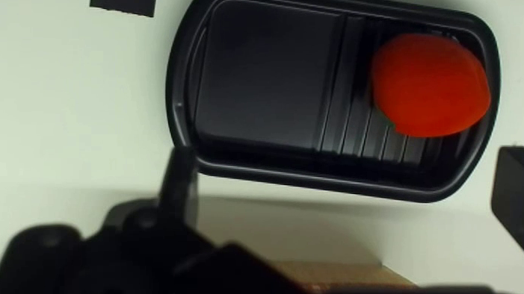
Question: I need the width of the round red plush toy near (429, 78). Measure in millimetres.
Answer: approx. 79 mm

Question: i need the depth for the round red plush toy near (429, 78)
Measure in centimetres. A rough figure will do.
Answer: approx. 38 cm

